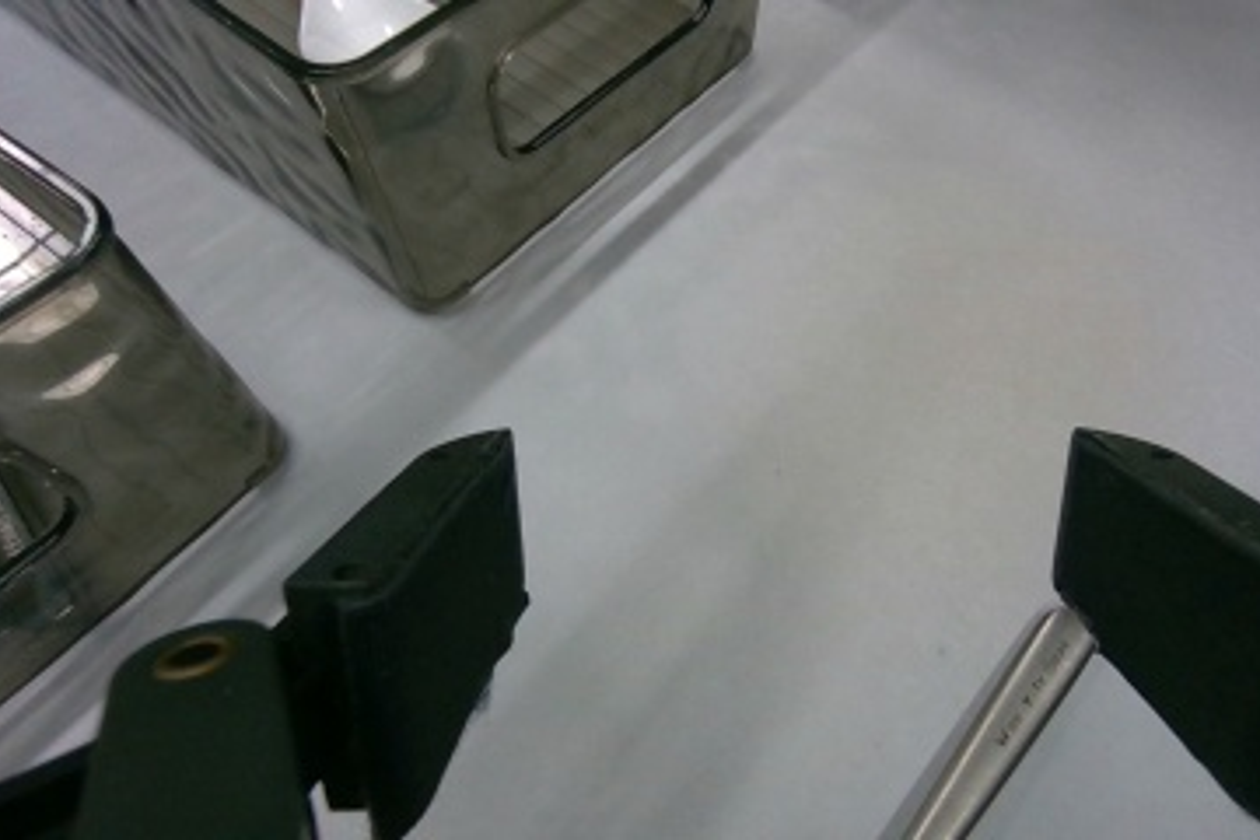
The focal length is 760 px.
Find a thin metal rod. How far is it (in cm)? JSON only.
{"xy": [1055, 649], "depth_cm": 17.4}
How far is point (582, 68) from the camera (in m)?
0.22
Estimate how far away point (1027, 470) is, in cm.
19.5
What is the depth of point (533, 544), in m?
0.17
